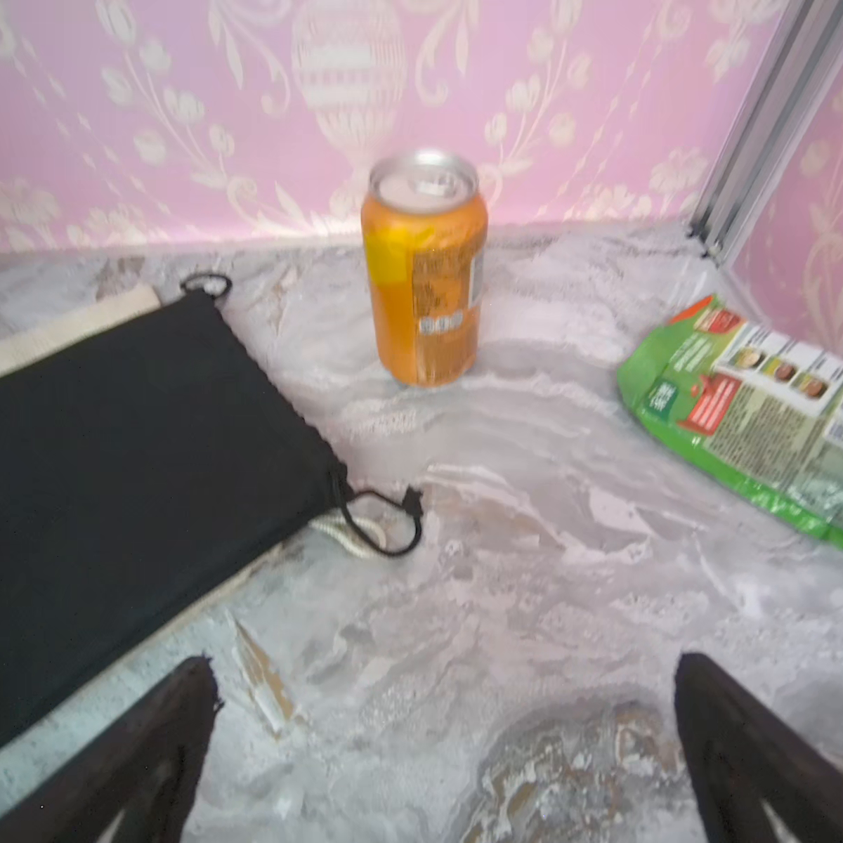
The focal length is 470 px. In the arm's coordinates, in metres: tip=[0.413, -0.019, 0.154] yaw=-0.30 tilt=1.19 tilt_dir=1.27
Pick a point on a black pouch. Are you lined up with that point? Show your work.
Black pouch: at (3, 482)
Where the gripper would land if lowered vertically: (439, 773)
Error right in the image ≈ -0.224 m
Error up in the image ≈ 0.110 m
Image right, in the arm's axes = (cos(yaw), sin(yaw)) = (cos(-0.30), sin(-0.30)) = (0.955, -0.296)
Image up, in the arm's axes = (-sin(yaw), cos(yaw)) = (0.296, 0.955)
Move = error right × image right + error up × image up = -0.224 × (0.955, -0.296) + 0.110 × (0.296, 0.955) = (-0.181, 0.171) m
New position = tip + move = (0.413, -0.019) + (-0.181, 0.171) = (0.232, 0.152) m
Length of the move = √((-0.181)² + 0.171²) = 0.249 m
Lined up (within 0.02 m)? 0.249 ≥ 0.02, so no
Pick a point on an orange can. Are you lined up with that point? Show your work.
Orange can: at (423, 269)
Where the gripper would land if lowered vertically: (439, 773)
Error right in the image ≈ -0.008 m
Error up in the image ≈ 0.176 m
Image right, in the arm's axes = (cos(yaw), sin(yaw)) = (cos(-0.30), sin(-0.30)) = (0.955, -0.296)
Image up, in the arm's axes = (-sin(yaw), cos(yaw)) = (0.296, 0.955)
Move = error right × image right + error up × image up = -0.008 × (0.955, -0.296) + 0.176 × (0.296, 0.955) = (0.044, 0.170) m
New position = tip + move = (0.413, -0.019) + (0.044, 0.170) = (0.457, 0.151) m
Length of the move = √(0.044² + 0.170²) = 0.176 m
Lined up (within 0.02 m)? 0.176 ≥ 0.02, so no
